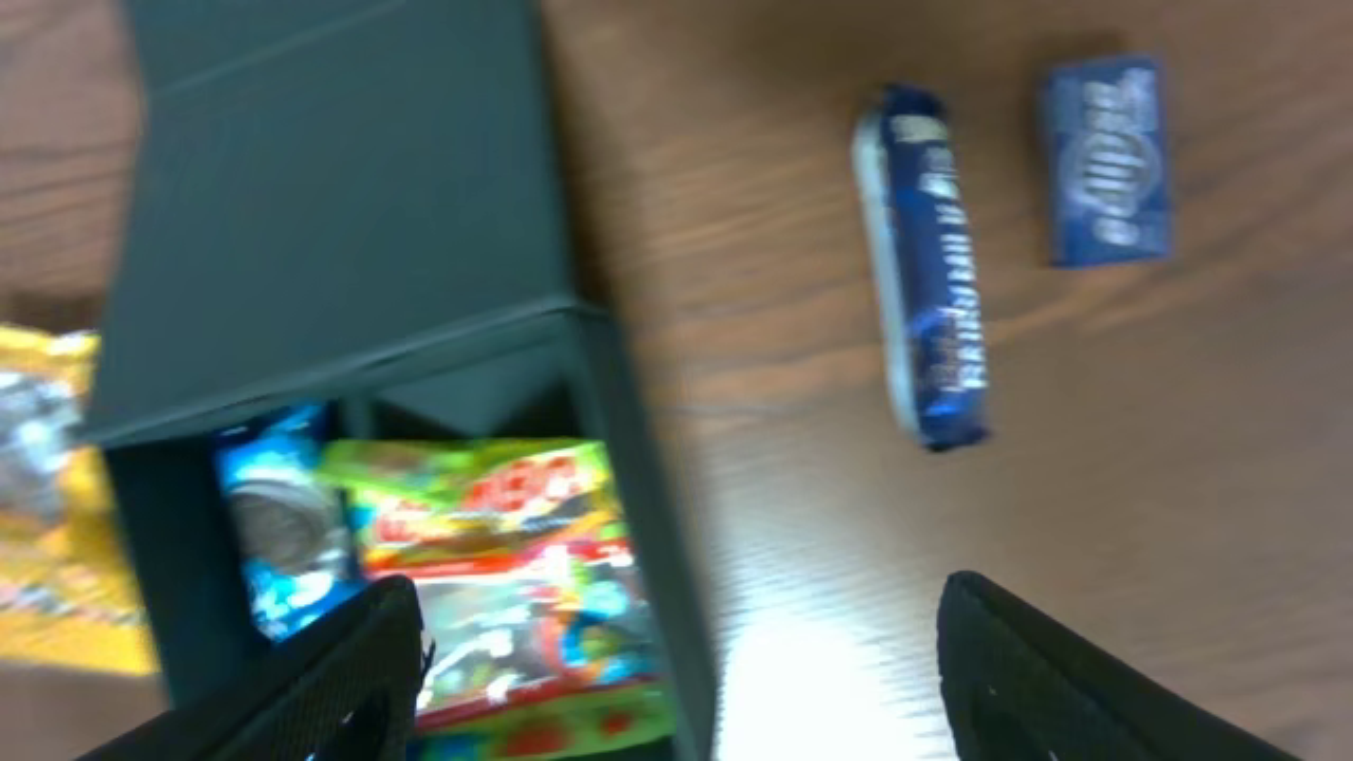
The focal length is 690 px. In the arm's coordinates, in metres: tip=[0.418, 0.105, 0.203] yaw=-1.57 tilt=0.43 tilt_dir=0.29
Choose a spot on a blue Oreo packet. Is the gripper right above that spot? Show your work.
Blue Oreo packet: pixel (1102, 94)
Where the gripper would land: (734, 449)
Gap right in the picture ≈ 0.139 m
Gap up in the picture ≈ 0.142 m
Picture right, in the arm's axes = (cos(yaw), sin(yaw)) = (cos(-1.57), sin(-1.57)) = (0.001, -1.000)
Picture up, in the arm's axes = (-sin(yaw), cos(yaw)) = (1.000, 0.001)
Move = gap right × picture right + gap up × picture up = 0.139 × (0.001, -1.000) + 0.142 × (1.000, 0.001) = (0.142, -0.139) m
Goal = tip + move = (0.418, 0.105) + (0.142, -0.139) = (0.560, -0.034) m
Distance to move = √(0.142² + (-0.139)²) = 0.199 m
Lined up (within 0.02 m)? 0.199 ≥ 0.02, so no
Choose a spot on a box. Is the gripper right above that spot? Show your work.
Box: pixel (345, 275)
Where the gripper would land: (734, 449)
Gap right in the picture ≈ -0.144 m
Gap up in the picture ≈ 0.070 m
Picture right, in the arm's axes = (cos(yaw), sin(yaw)) = (cos(-1.57), sin(-1.57)) = (0.001, -1.000)
Picture up, in the arm's axes = (-sin(yaw), cos(yaw)) = (1.000, 0.001)
Move = gap right × picture right + gap up × picture up = -0.144 × (0.001, -1.000) + 0.070 × (1.000, 0.001) = (0.070, 0.144) m
Goal = tip + move = (0.418, 0.105) + (0.070, 0.144) = (0.488, 0.249) m
Distance to move = √(0.070² + 0.144²) = 0.160 m
Lined up (within 0.02 m)? 0.160 ≥ 0.02, so no
